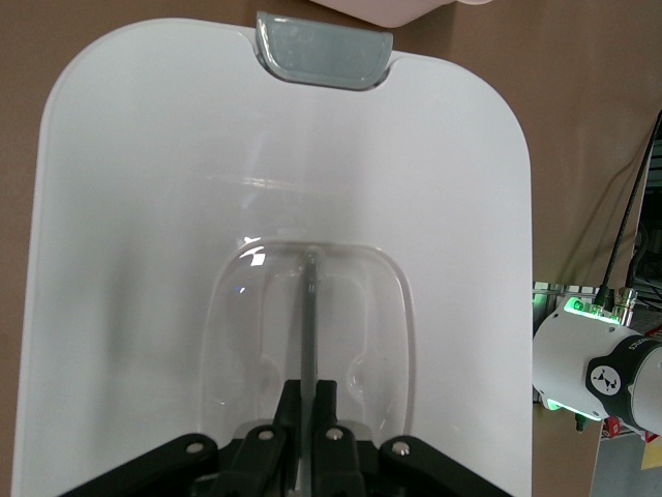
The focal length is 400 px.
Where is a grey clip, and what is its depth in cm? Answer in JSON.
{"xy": [306, 52], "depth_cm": 18.5}
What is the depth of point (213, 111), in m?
0.184
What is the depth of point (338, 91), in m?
0.193
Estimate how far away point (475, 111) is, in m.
0.202
